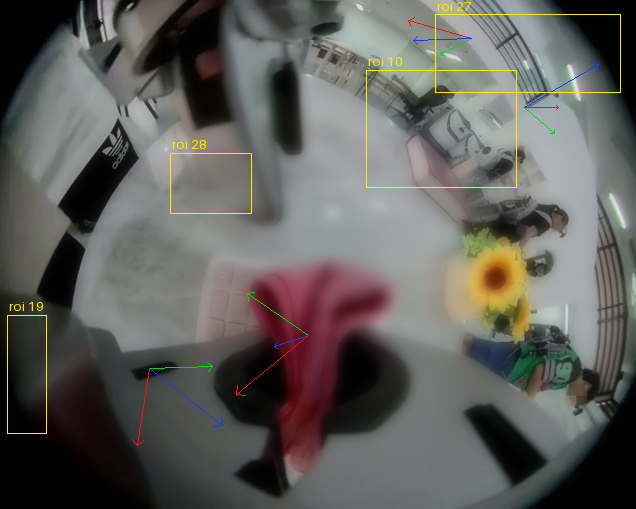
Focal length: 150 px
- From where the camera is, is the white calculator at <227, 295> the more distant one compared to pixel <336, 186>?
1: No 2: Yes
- 1: No
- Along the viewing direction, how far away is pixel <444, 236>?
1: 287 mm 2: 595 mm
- 1: 287 mm
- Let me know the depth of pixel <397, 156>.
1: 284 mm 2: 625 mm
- 1: 284 mm
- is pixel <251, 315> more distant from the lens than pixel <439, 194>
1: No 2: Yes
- 1: No
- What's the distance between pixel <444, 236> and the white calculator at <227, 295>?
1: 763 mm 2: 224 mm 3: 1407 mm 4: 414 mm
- 4: 414 mm
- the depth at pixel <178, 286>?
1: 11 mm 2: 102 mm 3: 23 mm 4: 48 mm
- 2: 102 mm
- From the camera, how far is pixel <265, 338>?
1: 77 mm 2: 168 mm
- 1: 77 mm
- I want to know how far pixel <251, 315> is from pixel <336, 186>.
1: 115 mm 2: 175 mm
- 2: 175 mm
